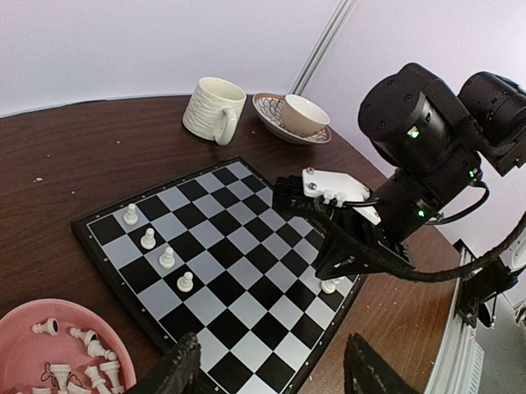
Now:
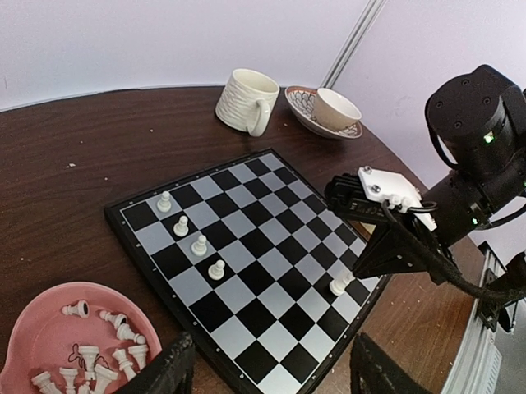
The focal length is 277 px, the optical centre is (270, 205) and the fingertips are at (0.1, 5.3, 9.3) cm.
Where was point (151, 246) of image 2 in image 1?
[119, 260]
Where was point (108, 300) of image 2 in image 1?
[77, 316]
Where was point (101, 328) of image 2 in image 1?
[72, 346]
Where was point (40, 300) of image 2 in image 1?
[9, 318]
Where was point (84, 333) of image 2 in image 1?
[55, 351]
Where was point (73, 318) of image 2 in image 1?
[43, 336]
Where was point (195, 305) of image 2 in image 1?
[165, 319]
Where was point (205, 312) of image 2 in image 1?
[175, 325]
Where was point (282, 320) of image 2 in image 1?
[254, 330]
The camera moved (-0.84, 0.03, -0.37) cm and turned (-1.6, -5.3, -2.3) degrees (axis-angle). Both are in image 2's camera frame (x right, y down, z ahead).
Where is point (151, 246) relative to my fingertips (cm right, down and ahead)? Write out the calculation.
Match in image 1: (119, 260)
Lens distortion: too large to triangulate
Depth ≈ 25.9 cm
Right of the camera ≈ -12.0 cm
Down from the camera ≈ 4.2 cm
From the fingertips = (right, down, depth) − fingertips = (-12.0, 4.2, 25.9) − (0.1, 5.3, 9.3) = (-12.1, -1.1, 16.6) cm
Would the fingertips close on that exact spot? no
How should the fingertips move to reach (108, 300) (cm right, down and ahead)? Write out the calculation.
Match in image 1: (77, 316)
Lens distortion: too large to triangulate
Depth ≈ 19.5 cm
Right of the camera ≈ -13.6 cm
Down from the camera ≈ 7.9 cm
From the fingertips = (right, down, depth) − fingertips = (-13.6, 7.9, 19.5) − (0.1, 5.3, 9.3) = (-13.7, 2.6, 10.2) cm
Would the fingertips close on that exact spot? no
